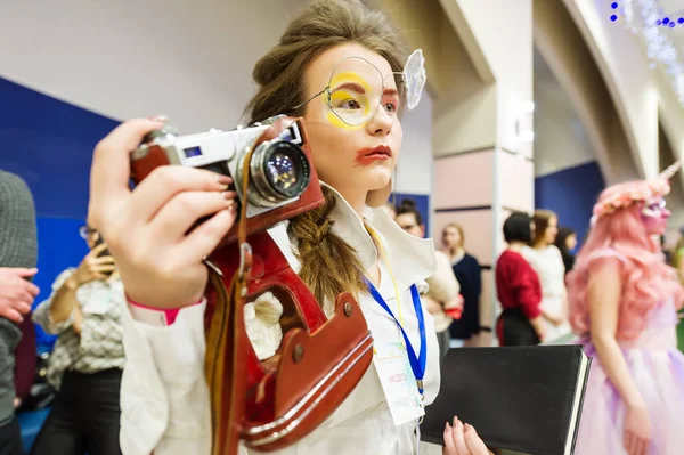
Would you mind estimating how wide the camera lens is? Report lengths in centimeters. 4.8 cm.
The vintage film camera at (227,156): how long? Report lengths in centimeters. 14.0 cm.
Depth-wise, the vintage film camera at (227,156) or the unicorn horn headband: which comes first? The vintage film camera.
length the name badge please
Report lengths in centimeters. 8.4 cm.
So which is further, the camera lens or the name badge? The name badge.
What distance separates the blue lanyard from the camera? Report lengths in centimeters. 60.5 cm.
